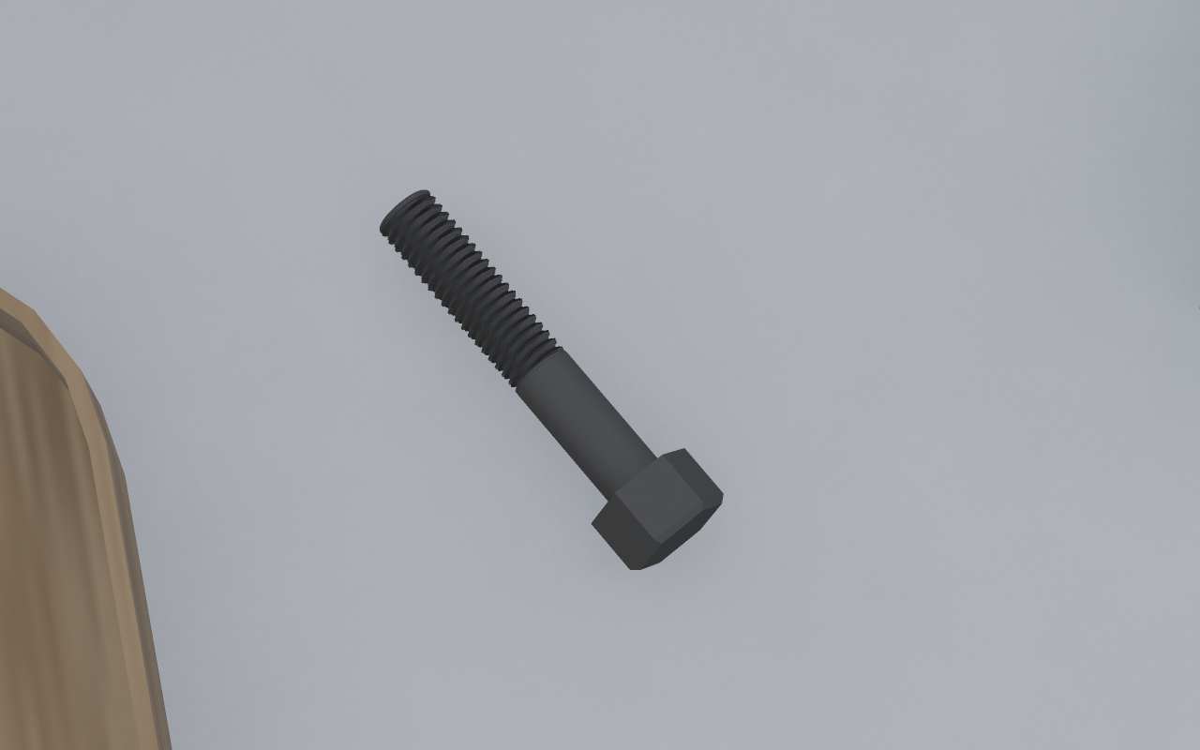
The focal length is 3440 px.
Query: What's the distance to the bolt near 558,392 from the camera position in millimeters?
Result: ~507mm
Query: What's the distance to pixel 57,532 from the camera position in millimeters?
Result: ~511mm
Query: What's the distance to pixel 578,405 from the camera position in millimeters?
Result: ~506mm
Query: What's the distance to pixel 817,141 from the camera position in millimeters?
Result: ~530mm
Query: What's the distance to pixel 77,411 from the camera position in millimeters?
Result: ~497mm
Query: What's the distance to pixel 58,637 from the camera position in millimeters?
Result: ~507mm
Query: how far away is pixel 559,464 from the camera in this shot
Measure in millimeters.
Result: ~517mm
